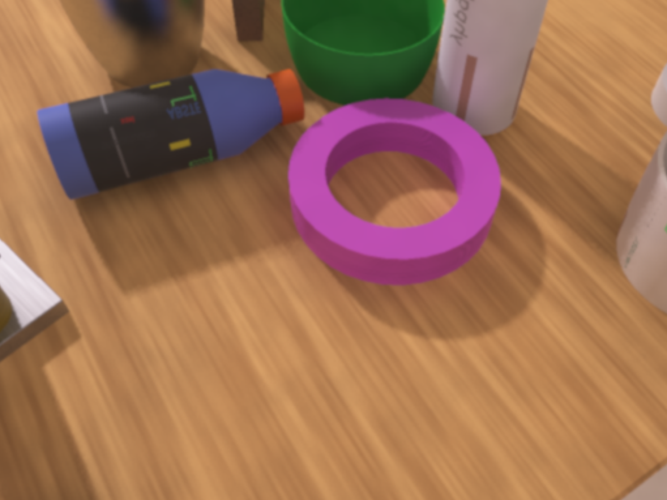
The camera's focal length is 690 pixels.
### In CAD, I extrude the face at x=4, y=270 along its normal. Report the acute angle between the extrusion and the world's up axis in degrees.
Approx. 0°

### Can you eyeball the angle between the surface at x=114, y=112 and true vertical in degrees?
Approx. 77°

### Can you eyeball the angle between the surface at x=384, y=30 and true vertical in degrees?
Approx. 90°

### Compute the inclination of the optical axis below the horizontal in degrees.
Approx. 55°

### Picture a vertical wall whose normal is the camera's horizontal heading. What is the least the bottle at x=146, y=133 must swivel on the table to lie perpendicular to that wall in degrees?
Approx. 69°

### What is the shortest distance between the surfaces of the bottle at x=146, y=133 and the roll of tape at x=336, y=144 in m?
Approx. 0.010 m

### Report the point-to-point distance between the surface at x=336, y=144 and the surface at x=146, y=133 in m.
Approx. 0.099 m

